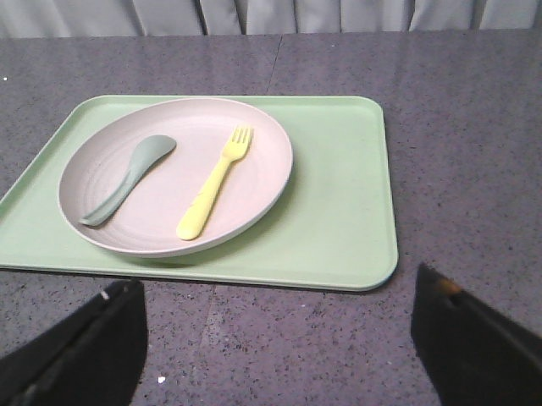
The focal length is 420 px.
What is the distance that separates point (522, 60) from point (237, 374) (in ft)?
1.75

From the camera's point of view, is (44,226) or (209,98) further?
(209,98)

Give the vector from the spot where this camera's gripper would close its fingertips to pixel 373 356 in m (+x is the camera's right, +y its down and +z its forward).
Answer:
(0.070, 0.081, 0.173)

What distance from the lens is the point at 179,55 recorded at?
644 mm

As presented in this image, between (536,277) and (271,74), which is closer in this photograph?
(536,277)

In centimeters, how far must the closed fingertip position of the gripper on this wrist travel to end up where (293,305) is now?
21.2

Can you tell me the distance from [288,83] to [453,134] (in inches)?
8.65

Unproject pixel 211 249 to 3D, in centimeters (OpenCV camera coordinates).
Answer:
(-5.0, 5.0, 36.4)

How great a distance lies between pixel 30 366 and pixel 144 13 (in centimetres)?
71.0

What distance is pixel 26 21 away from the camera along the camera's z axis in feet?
2.38

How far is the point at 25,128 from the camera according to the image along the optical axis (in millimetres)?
531

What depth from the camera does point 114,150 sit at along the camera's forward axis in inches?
18.00

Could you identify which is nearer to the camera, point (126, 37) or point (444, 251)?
point (444, 251)

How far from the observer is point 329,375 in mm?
282

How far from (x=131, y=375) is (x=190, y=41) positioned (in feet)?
2.12

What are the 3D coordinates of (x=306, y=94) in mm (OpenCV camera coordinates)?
(50, -128, 538)

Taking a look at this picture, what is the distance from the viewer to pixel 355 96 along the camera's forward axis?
49.8cm

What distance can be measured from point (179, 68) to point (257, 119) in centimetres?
22.0

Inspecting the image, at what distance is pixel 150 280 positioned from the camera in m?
0.35

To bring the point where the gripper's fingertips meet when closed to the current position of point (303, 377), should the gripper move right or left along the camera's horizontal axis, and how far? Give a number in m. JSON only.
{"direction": "right", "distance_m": 0.021}

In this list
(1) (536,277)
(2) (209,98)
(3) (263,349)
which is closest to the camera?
(3) (263,349)

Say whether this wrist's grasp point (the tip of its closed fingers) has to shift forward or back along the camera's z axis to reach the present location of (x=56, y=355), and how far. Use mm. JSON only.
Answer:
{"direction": "back", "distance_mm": 39}

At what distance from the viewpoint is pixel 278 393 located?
10.91 inches

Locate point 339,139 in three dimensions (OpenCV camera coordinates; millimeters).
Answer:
(78, -60, 461)

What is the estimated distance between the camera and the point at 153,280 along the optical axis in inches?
13.75

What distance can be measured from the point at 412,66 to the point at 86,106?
1.414ft

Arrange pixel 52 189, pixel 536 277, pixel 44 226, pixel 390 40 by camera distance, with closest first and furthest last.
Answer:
pixel 536 277, pixel 44 226, pixel 52 189, pixel 390 40
